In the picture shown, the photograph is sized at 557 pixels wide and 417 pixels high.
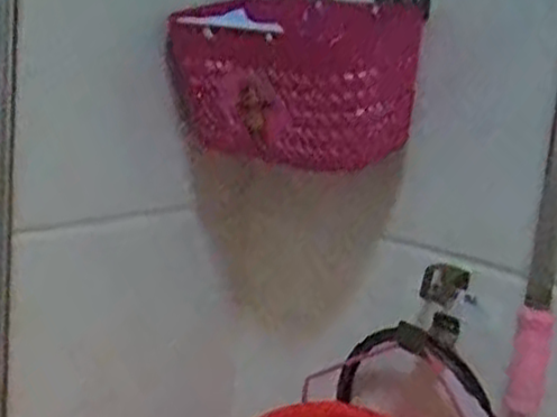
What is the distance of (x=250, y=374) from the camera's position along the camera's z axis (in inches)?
42.38

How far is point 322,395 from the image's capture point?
101.8 cm

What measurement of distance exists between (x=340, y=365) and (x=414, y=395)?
0.114m

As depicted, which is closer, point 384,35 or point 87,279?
point 384,35

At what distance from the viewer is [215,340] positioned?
1.090 metres

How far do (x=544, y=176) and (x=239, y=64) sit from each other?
314 millimetres

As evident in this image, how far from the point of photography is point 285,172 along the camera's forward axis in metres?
0.892

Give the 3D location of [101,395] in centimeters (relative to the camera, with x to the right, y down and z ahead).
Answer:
(-24.6, 26.0, 117.3)

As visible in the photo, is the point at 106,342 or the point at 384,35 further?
the point at 106,342

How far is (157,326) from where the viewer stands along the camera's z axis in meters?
1.122

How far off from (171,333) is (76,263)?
6.32 inches

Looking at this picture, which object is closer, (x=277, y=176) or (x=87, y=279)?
(x=277, y=176)

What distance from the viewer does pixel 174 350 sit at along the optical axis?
1121 millimetres

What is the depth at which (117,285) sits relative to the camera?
1.128m

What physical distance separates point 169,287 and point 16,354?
0.257 meters

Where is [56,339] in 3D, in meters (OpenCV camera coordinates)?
(-0.307, 0.181, 1.164)

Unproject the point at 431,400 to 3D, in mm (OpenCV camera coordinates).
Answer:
(158, 199, 882)

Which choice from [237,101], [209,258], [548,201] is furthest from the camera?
[209,258]

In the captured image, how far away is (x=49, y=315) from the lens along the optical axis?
3.798ft

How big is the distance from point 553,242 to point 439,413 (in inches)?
8.29

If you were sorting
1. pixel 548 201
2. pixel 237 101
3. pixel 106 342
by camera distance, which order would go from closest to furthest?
pixel 548 201 → pixel 237 101 → pixel 106 342

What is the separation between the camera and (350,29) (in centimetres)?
97.4

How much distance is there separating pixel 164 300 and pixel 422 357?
383mm
